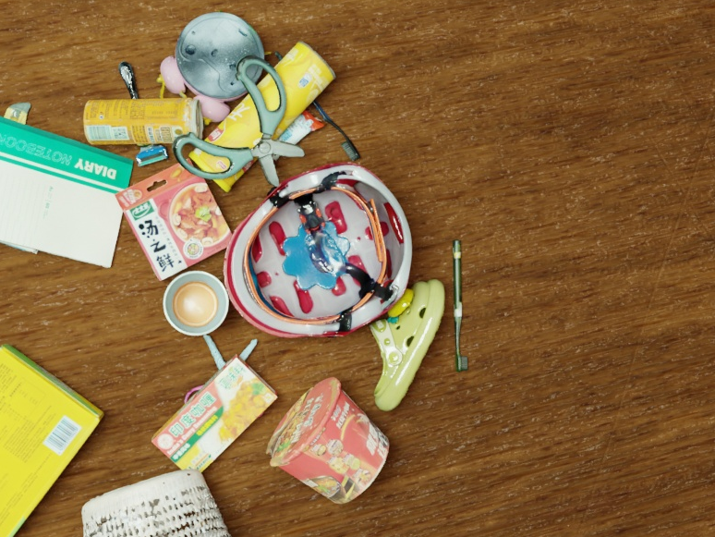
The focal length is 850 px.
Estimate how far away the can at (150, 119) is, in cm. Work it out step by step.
Edges: (82, 123), (203, 120)
Actual size across the view ~ 15.5 cm
Apparent size = sqrt((203 - 82)**2 + (123 - 120)**2) = 121 px
Distance = focal length * actual size / apparent size = 850 * 15.5 / 121 = 108.9 cm
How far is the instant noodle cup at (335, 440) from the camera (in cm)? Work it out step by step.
Edges: (290, 407), (369, 486)
Actual size across the view ~ 14.4 cm
Apparent size = sqrt((369 - 290)**2 + (486 - 407)**2) = 112 px
Distance = focal length * actual size / apparent size = 850 * 14.4 / 112 = 109.3 cm
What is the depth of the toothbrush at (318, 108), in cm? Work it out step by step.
Edges: (273, 52), (360, 157)
Actual size across the view ~ 19.1 cm
Apparent size = sqrt((360 - 273)**2 + (157 - 52)**2) = 136 px
Distance = focal length * actual size / apparent size = 850 * 19.1 / 136 = 119.4 cm
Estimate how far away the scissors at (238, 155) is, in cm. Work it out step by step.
Edges: (274, 67), (189, 172)
Actual size across the view ~ 17.1 cm
Apparent size = sqrt((274 - 189)**2 + (172 - 67)**2) = 135 px
Distance = focal length * actual size / apparent size = 850 * 17.1 / 135 = 107.7 cm
